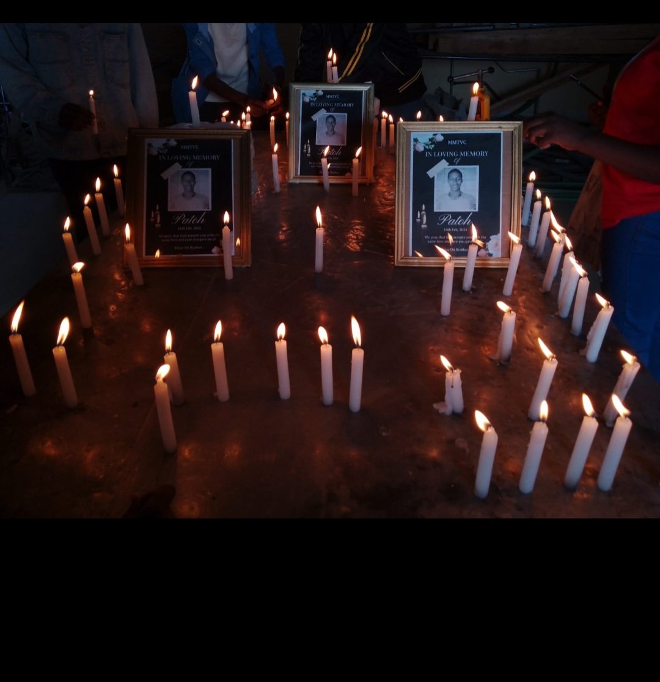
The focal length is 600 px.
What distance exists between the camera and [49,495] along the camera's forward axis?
1.57 m

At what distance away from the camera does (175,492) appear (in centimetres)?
158

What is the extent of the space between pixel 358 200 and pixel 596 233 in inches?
52.7

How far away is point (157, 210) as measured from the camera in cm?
272

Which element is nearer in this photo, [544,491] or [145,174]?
[544,491]

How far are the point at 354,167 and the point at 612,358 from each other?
6.59 feet

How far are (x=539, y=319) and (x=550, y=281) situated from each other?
0.27m

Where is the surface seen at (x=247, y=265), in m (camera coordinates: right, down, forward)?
(-0.38, -0.35, 2.77)

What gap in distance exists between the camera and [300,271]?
2764mm

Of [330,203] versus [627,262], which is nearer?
[627,262]

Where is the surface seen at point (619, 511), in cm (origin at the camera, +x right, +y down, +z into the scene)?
(73, 43, 150)

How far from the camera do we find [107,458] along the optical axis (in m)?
1.70

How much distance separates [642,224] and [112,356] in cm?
223

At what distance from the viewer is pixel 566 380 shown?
6.51 ft

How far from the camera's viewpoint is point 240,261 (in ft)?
9.05

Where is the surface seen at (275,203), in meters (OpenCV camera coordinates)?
(-0.32, -0.81, 3.52)

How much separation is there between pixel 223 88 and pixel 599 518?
15.2 ft

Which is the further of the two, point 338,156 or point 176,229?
point 338,156

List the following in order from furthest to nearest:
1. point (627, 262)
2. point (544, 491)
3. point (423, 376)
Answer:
point (627, 262)
point (423, 376)
point (544, 491)

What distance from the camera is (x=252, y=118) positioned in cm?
499

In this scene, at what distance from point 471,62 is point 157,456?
7.57 metres

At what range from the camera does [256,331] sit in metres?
2.30

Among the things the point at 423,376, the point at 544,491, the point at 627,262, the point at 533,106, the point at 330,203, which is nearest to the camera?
the point at 544,491
